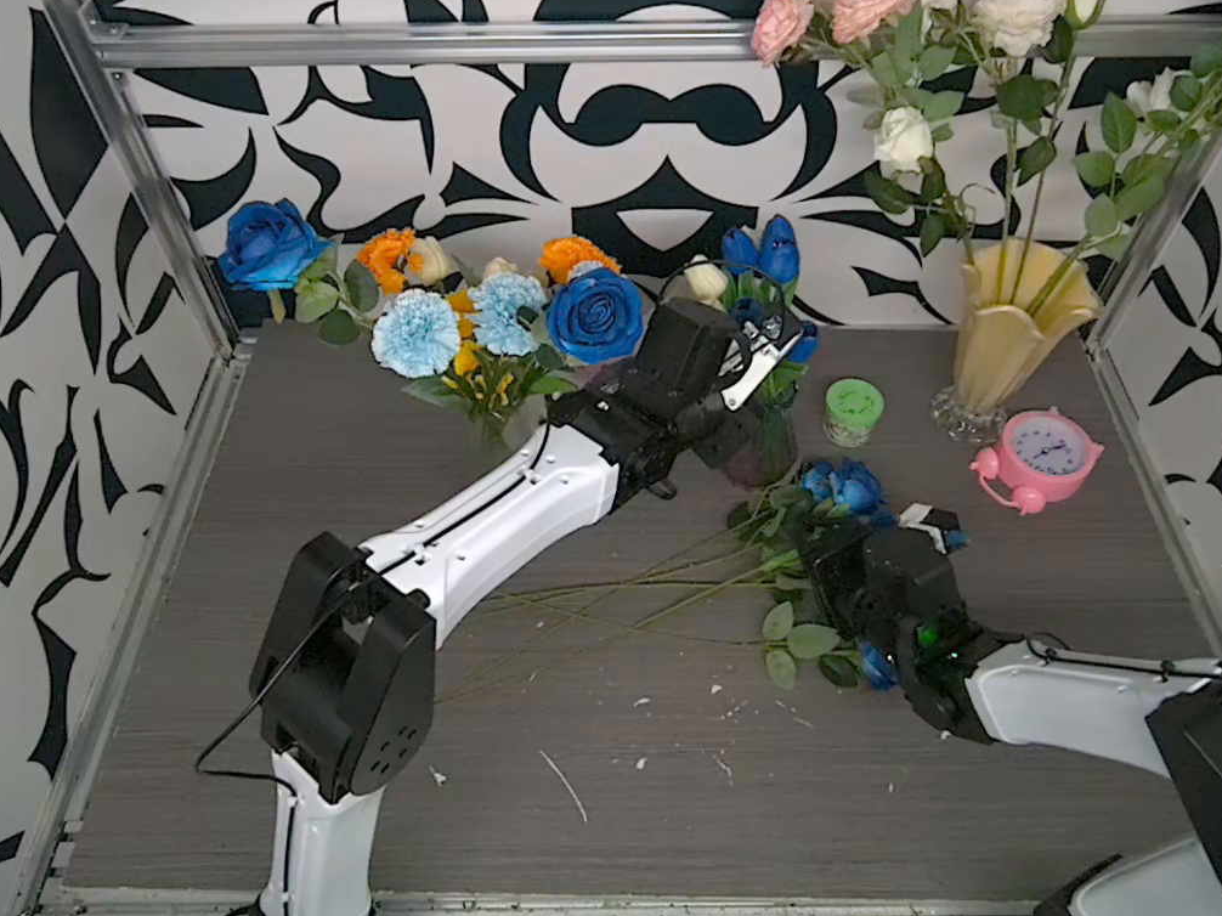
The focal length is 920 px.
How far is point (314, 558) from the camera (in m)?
0.510
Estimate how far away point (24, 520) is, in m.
0.868
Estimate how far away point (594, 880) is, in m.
0.807
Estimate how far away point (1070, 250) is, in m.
1.005
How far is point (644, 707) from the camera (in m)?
0.906
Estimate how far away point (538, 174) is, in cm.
110.1
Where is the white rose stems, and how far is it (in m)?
(1023, 23), 0.871 m
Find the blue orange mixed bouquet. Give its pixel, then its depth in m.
(480, 332), 0.735 m
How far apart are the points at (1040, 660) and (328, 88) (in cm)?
88.8
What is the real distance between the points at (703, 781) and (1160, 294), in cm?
83.4
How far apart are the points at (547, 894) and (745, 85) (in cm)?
84.0
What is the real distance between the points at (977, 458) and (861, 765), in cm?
40.8
